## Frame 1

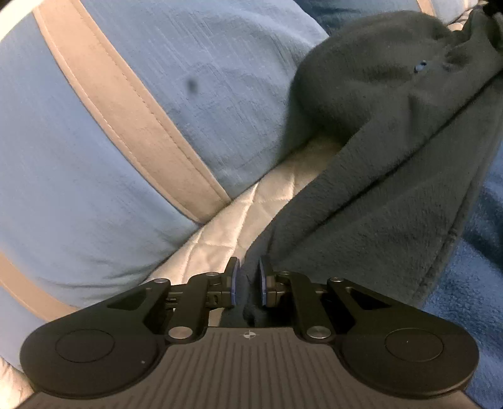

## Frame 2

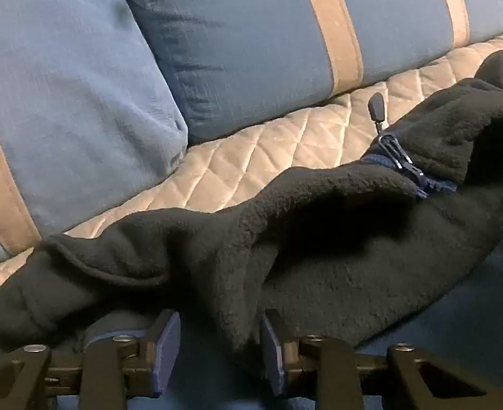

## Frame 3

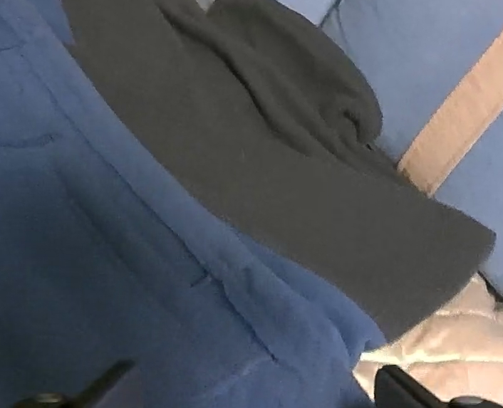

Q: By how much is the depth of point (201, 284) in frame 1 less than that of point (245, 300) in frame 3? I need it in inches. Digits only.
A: 7.5
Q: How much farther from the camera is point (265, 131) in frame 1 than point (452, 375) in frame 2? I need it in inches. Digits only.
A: 4.9
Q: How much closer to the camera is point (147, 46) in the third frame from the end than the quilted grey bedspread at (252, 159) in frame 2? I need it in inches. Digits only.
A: 9.2
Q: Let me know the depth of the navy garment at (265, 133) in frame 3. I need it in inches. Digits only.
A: 17.4
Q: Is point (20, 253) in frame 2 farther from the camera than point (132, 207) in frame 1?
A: yes
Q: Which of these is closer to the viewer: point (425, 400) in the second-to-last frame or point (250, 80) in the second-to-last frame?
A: point (425, 400) in the second-to-last frame
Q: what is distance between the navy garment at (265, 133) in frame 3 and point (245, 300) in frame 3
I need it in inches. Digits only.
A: 7.6
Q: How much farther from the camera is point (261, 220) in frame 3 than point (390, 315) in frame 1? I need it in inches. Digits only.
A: 11.3
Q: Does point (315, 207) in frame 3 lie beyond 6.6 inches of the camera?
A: yes
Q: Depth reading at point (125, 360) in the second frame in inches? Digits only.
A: 3.6
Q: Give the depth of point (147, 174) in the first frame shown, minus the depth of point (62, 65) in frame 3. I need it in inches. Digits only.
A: -8.5
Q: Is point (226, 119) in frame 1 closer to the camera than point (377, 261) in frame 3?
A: yes
